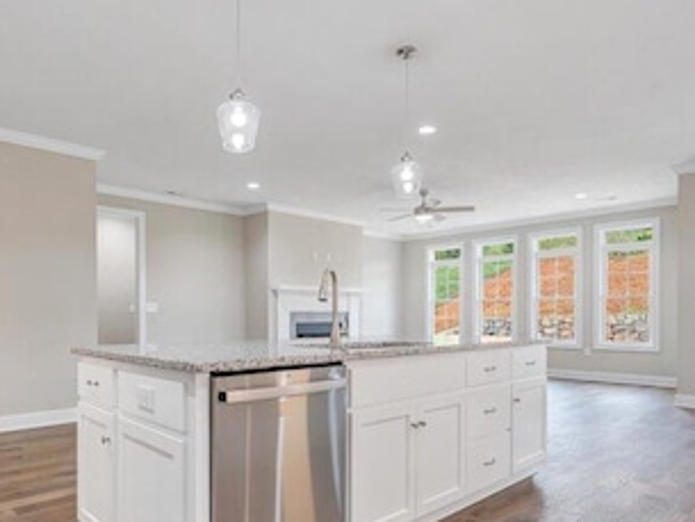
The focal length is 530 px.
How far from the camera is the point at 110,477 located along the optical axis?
6.45 ft

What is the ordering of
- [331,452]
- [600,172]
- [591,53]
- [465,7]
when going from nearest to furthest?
[331,452]
[465,7]
[591,53]
[600,172]

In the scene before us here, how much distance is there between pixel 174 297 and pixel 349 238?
10.2 feet

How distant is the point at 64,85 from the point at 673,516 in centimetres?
443

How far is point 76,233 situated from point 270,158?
1982mm

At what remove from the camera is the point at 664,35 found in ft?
10.6

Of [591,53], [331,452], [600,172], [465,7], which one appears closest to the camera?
[331,452]

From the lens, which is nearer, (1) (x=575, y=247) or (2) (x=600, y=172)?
(2) (x=600, y=172)

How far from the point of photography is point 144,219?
21.8 feet

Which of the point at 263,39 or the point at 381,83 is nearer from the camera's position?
the point at 263,39

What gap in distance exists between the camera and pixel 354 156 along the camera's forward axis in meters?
5.42

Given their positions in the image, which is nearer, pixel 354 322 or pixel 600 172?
pixel 600 172

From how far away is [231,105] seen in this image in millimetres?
2312

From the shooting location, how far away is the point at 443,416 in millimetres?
2552

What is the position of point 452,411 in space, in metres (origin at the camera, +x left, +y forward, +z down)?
(-0.50, 2.61, 0.76)

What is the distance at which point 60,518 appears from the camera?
2452 millimetres

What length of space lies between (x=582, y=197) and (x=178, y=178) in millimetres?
5209

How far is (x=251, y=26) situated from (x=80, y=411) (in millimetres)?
2136

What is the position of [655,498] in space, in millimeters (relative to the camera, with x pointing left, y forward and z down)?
(-1677, 2949, 1325)

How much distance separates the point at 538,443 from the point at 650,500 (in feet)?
2.09

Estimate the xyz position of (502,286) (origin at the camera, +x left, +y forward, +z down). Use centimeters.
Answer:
(-259, 939, 50)

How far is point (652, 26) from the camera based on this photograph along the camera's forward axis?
3130 millimetres

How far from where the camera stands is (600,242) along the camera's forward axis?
8.39 meters
